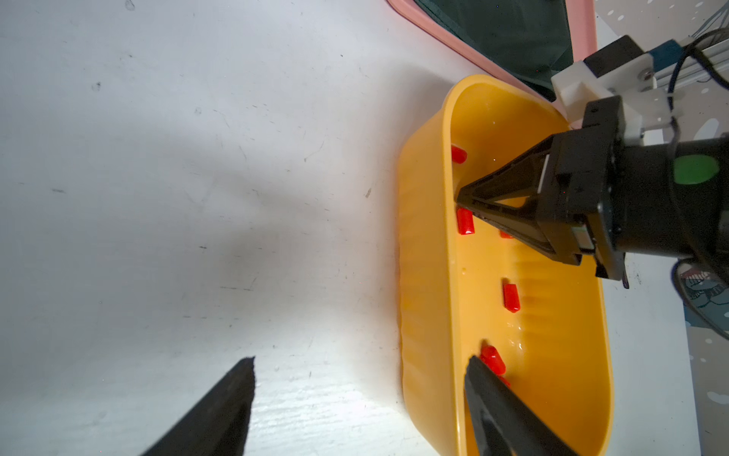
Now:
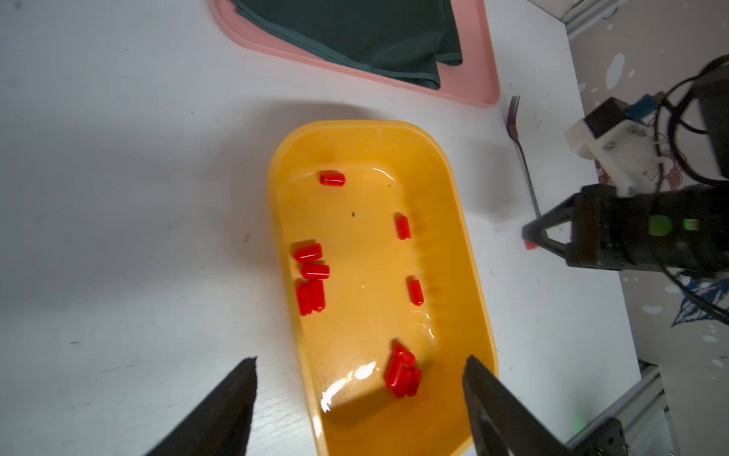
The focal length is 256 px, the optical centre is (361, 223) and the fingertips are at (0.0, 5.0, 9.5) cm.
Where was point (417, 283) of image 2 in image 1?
[513, 287]
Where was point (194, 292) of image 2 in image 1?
[315, 232]
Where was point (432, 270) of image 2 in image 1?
[530, 278]
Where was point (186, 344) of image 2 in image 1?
[299, 285]
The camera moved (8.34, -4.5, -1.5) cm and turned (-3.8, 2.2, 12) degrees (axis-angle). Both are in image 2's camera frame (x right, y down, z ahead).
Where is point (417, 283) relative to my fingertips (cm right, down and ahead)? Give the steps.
Match in image 1: (513, 287)
Lens distortion: small
Without the rotation = (513, 287) rotated by (3.8, -2.2, -12) degrees = (506, 237)
Disparity in x = 506 - 417 = 89 px
Pixels from centre = 506 - 361 = 145 px
Depth = (focal length × move right - pixels from centre × move ahead) / disparity = (256 × 8.34 - 145 × (-1.5)) / 89 = (2135.04 - (-217.5)) / 89 = 2352.54 / 89 = 26.4 cm
Right of the camera ≈ 5.8 cm
Down from the camera ≈ 5.8 cm
Offset = (right, down, depth) - fingertips = (5.8, 5.8, 26.4) - (0.0, 5.0, 9.5) = (5.8, 0.8, 16.9) cm
Between the fingers? no
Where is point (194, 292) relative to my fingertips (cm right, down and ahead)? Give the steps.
Match in image 1: (315, 232)
Lens distortion: small
Without the rotation = (315, 232) rotated by (3.8, -2.2, -12) degrees = (306, 226)
Disparity in x = 306 - 194 = 112 px
Pixels from centre = 306 - 361 = -55 px
Depth = (focal length × move right - pixels from centre × move ahead) / disparity = (256 × 8.34 - (-55) × (-1.5)) / 112 = (2135.04 - 82.5) / 112 = 2052.54 / 112 = 18.3 cm
Right of the camera ≈ -11.9 cm
Down from the camera ≈ 4.6 cm
Offset = (right, down, depth) - fingertips = (-11.9, 4.6, 18.3) - (0.0, 5.0, 9.5) = (-11.9, -0.4, 8.8) cm
Between the fingers? no
